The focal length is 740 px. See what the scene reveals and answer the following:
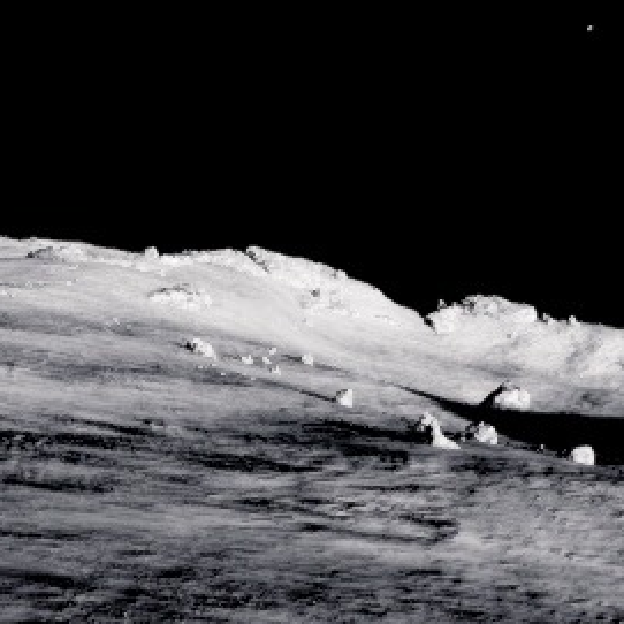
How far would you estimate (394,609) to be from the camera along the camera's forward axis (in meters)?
11.8

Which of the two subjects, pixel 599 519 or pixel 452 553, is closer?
pixel 452 553

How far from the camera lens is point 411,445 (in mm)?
33934

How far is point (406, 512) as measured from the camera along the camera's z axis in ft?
69.8

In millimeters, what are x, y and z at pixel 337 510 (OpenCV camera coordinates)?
(706, 5614, 20145)

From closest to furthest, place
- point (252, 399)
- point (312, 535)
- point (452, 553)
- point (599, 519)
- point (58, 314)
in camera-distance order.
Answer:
point (312, 535) < point (452, 553) < point (599, 519) < point (252, 399) < point (58, 314)

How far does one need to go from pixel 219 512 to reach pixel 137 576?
6.48m

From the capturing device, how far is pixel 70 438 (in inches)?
860

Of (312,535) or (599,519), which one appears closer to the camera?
(312,535)

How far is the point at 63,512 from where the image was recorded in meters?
13.4

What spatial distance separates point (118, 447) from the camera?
22194 millimetres

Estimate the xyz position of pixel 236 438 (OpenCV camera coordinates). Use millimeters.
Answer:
(-3035, 5126, 28672)

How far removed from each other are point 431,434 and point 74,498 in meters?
22.9

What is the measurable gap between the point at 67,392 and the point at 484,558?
20886 mm

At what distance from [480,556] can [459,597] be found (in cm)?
494

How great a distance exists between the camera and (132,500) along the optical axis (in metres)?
15.9

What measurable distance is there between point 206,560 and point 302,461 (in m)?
14.4

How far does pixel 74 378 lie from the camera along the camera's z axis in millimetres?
36246

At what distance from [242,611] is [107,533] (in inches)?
154

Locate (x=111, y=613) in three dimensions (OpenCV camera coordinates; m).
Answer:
(-2.55, 3.84, 8.64)

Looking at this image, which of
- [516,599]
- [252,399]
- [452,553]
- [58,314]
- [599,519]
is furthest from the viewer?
[58,314]

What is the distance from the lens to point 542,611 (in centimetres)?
1396

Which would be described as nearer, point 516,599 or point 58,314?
point 516,599
